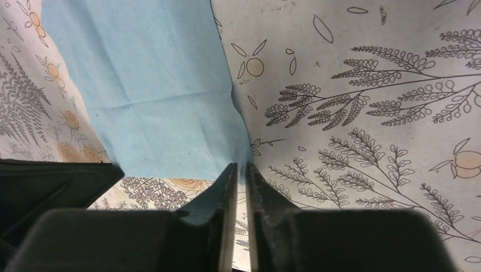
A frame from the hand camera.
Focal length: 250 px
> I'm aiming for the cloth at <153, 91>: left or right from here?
left
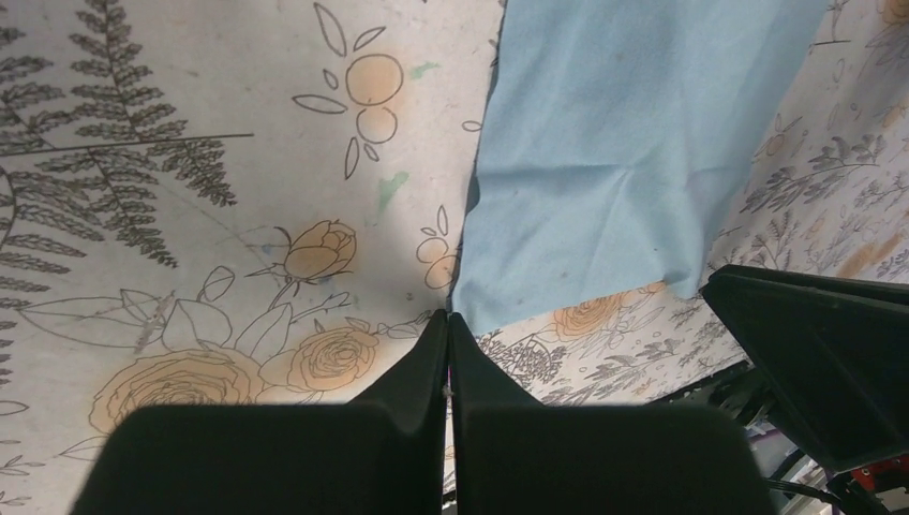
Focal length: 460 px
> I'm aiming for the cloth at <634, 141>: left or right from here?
right
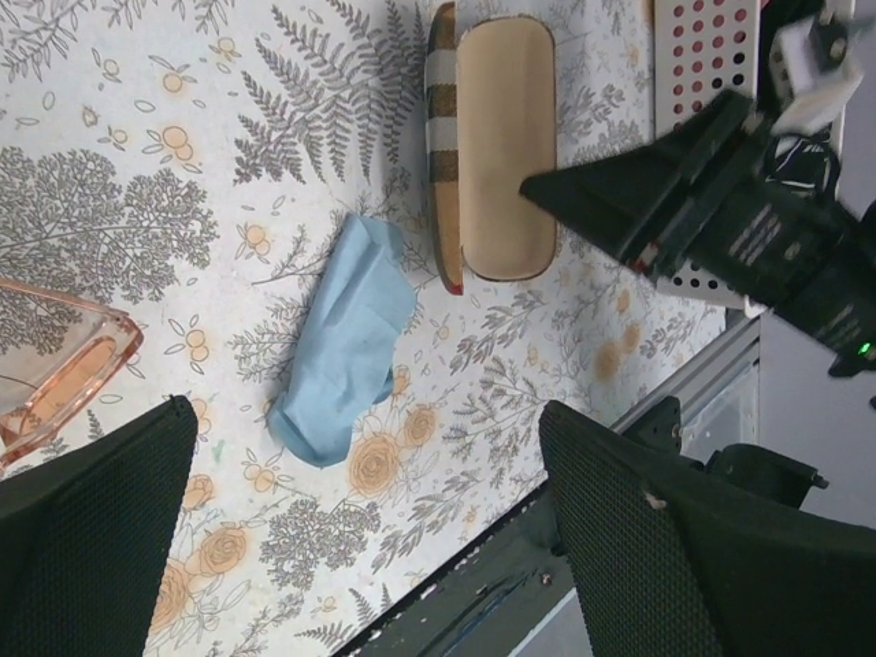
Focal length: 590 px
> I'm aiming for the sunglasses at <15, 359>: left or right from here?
left
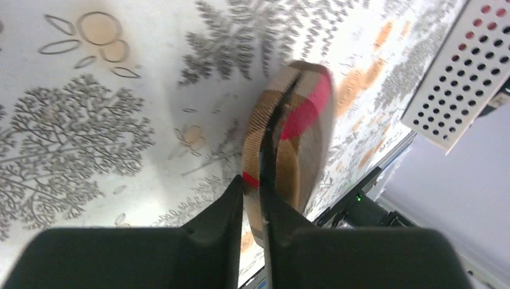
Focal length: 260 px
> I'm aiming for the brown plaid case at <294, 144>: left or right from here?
right
